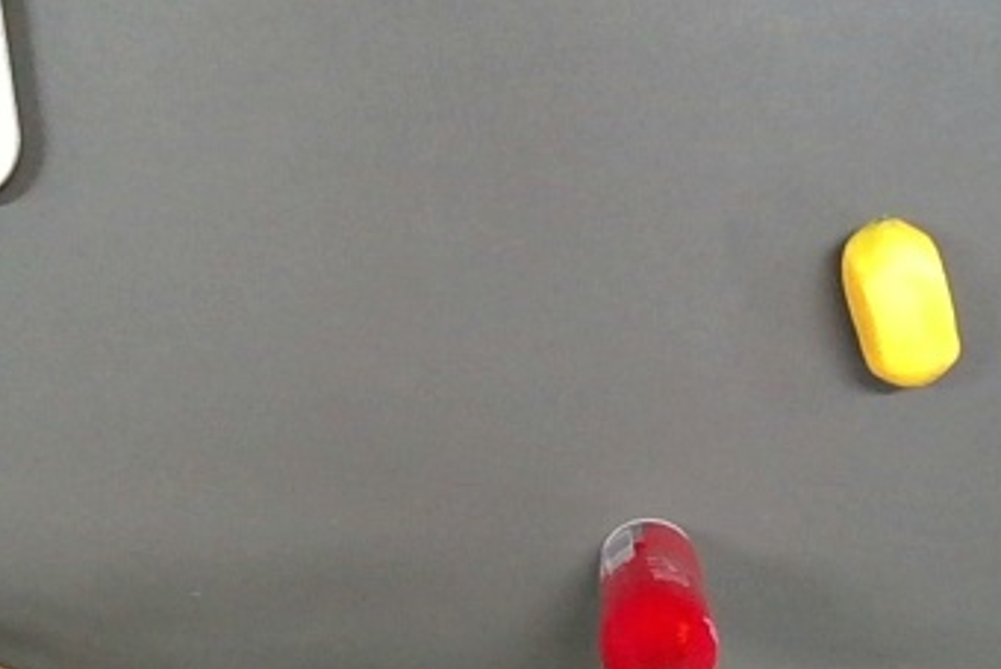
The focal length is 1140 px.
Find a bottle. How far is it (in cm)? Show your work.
Pixel: (658, 617)
Edges: (601, 643), (716, 639)
Size in the image = sqrt((716 - 601)^2 + (643 - 639)^2) = 115 px
Physical size ≈ 4.9 cm
Depth = focal length * physical size / size in the image = 1140 * 4.9 / 115 = 48.6 cm
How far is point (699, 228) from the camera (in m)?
0.580
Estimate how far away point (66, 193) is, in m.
0.585
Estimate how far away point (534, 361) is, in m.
0.593
